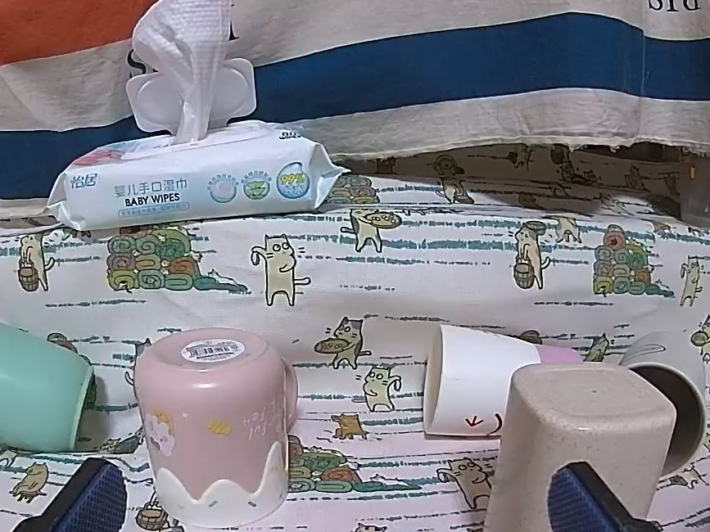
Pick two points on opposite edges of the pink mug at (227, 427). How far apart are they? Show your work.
Physical size ≈ 7.9 cm
Opposite edges: (144, 427), (289, 427)
Size in the image = 289 - 144 = 145 px
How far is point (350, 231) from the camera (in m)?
0.37
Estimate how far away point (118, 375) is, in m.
0.39
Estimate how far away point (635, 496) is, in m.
0.17
